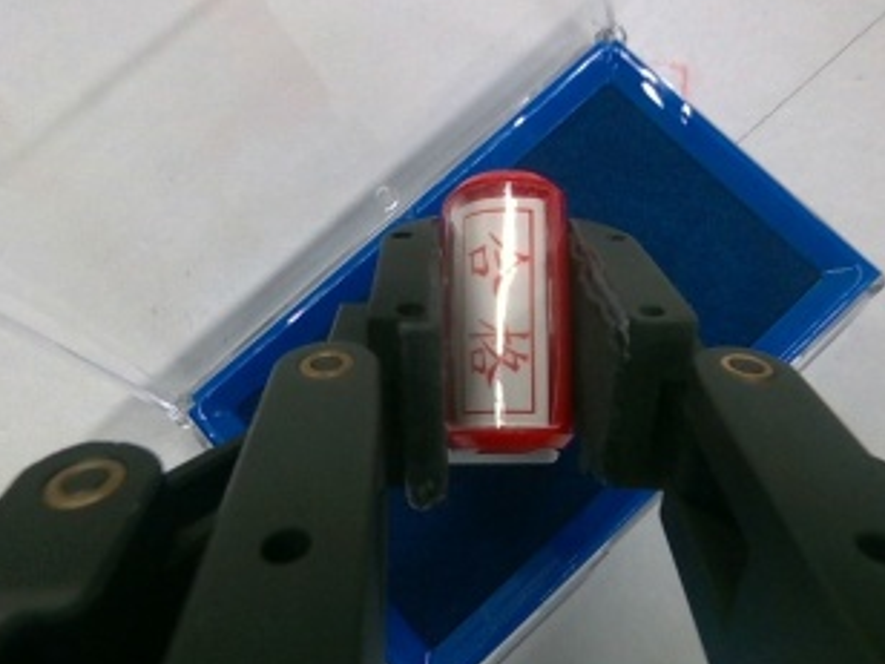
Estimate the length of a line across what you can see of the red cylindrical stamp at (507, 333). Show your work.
True span ~ 4.8 cm
Endpoints: (504, 171), (510, 452)
Span in the image = sqrt((510 - 504)**2 + (452 - 171)**2) = 281 px
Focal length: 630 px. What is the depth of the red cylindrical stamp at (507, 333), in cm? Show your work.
Depth = focal length * true span / span in the image = 630 * 4.8 / 281 = 10.8 cm
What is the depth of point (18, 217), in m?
0.168
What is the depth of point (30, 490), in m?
0.060
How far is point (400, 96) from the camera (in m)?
0.168
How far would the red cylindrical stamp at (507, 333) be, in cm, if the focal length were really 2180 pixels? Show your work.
Depth = focal length * true span / span in the image = 2180 * 4.8 / 281 = 37.2 cm
